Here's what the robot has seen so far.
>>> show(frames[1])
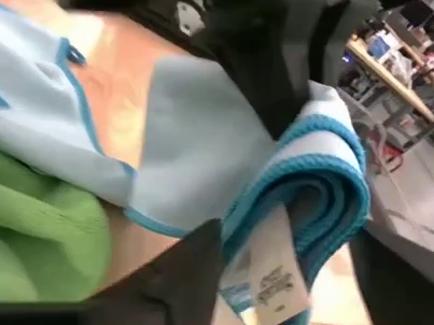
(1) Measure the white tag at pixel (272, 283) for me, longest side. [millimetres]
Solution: 31
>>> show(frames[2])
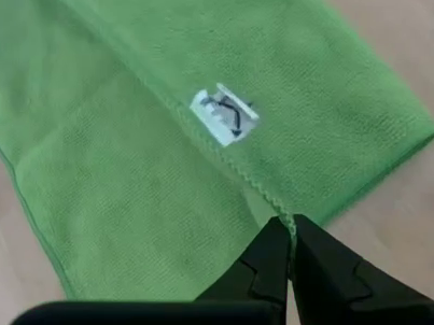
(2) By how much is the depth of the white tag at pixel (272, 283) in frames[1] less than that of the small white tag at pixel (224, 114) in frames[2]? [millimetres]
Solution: 90
